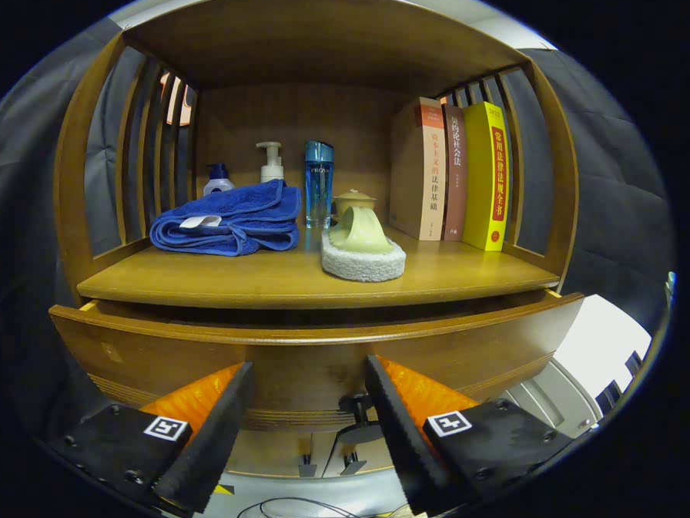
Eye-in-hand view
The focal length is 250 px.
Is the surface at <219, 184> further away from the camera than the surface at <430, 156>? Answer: yes
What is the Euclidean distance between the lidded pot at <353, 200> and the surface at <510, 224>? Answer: The lidded pot at <353, 200> and the surface at <510, 224> sit about 27.5 cm from each other.
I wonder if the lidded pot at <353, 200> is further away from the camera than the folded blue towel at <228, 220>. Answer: yes
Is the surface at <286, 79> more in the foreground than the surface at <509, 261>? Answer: no
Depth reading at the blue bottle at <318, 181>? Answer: The z-distance from the camera to the blue bottle at <318, 181> is 44.3 cm.
